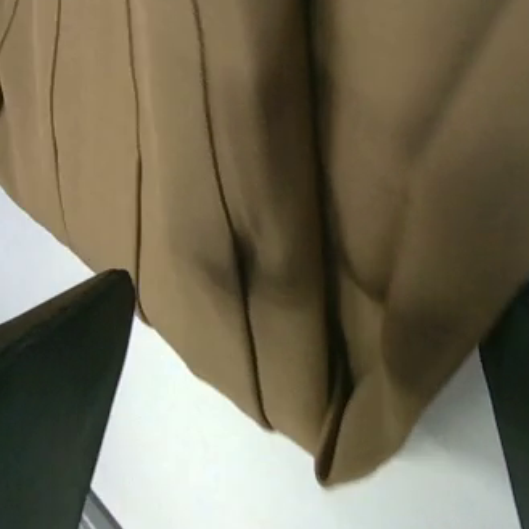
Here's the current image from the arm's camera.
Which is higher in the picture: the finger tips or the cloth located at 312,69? The cloth located at 312,69
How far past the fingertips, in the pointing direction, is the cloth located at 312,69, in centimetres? 2.6 centimetres
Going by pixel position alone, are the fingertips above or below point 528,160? Below
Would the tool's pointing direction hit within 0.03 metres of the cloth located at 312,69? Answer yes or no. No
